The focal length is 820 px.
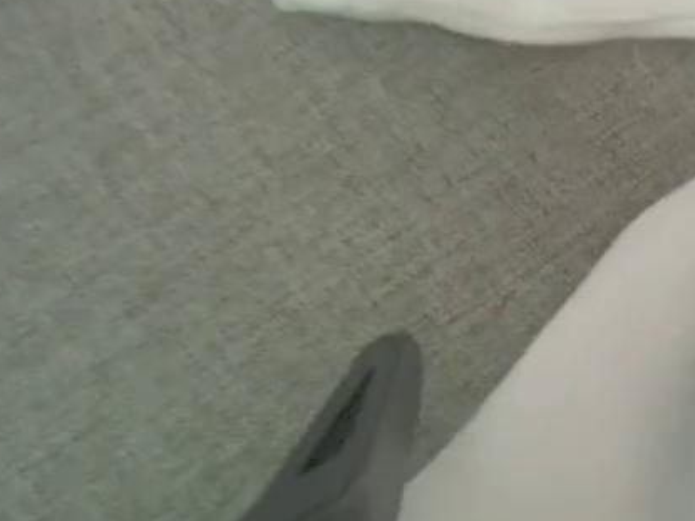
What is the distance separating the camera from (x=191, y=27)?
13.3 centimetres

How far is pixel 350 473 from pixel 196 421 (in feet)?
0.14

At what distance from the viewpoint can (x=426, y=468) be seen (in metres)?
0.11

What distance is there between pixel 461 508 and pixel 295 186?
0.05 meters

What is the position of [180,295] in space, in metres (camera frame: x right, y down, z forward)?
(-0.022, 0.005, 0.123)

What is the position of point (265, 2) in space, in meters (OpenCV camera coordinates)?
(-0.012, -0.039, 0.132)

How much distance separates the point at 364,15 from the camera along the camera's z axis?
0.13m

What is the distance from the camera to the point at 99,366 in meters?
0.12

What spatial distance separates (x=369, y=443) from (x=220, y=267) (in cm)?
4.5

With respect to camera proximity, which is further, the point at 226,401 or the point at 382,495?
the point at 226,401

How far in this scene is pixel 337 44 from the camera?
0.13 metres

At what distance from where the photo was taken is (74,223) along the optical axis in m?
0.13

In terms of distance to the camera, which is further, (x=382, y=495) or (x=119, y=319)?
(x=119, y=319)

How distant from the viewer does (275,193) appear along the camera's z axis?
0.12m

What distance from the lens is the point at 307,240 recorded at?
122 mm

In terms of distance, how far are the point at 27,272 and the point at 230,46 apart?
4.1 cm

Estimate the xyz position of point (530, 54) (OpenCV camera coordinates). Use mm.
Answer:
(27, -32, 125)

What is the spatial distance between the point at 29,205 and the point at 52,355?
0.02 meters

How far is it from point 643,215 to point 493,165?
0.077 feet

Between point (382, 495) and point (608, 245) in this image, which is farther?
point (608, 245)

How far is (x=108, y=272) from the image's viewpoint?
0.12 metres
